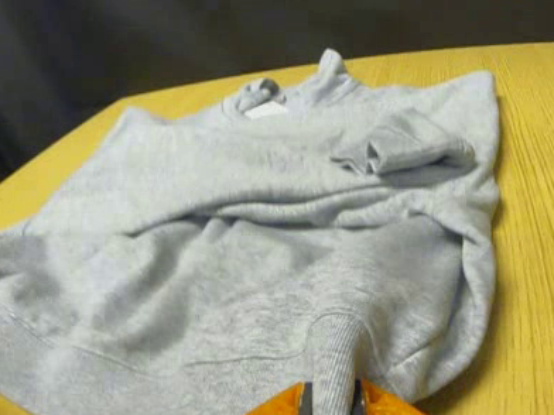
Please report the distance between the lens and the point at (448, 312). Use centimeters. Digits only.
19.7
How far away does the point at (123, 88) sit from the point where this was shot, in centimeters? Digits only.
85.4
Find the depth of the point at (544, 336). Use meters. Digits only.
0.187
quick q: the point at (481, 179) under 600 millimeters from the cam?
Yes.
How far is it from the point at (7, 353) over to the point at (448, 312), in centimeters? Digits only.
26.9
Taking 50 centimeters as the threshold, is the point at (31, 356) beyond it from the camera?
No.
